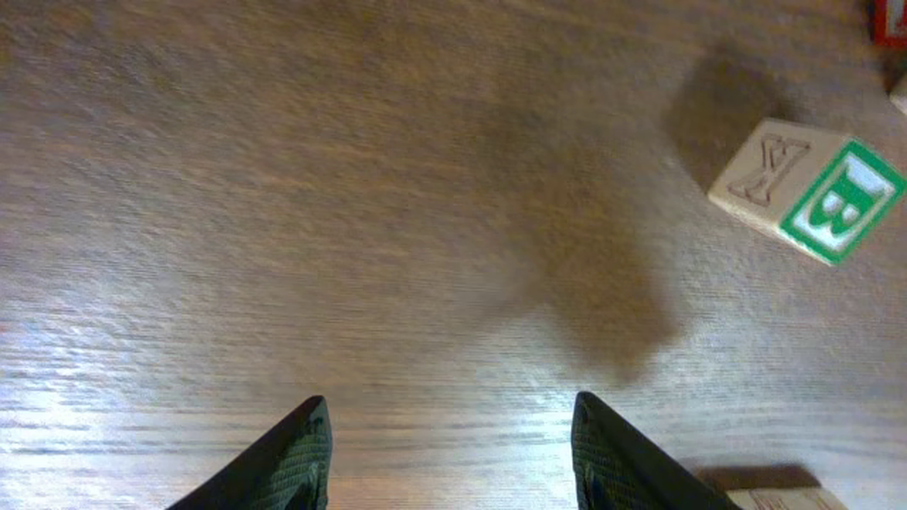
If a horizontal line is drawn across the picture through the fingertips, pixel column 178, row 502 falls below it.
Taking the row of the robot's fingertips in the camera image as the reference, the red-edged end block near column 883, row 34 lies above it.
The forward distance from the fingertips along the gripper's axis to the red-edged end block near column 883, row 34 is 8.2 centimeters.
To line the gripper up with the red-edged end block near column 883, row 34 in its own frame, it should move 12.9 centimeters right and 7.1 centimeters up.
